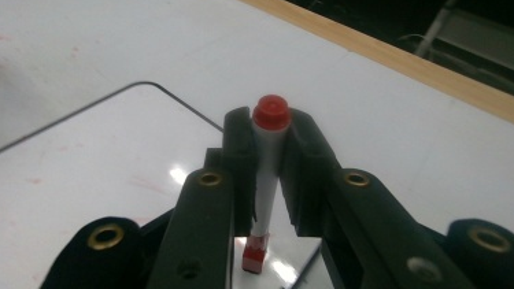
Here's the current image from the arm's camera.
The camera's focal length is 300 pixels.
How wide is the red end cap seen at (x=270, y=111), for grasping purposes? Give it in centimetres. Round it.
1 cm

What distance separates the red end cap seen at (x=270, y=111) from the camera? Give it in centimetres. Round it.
9 cm

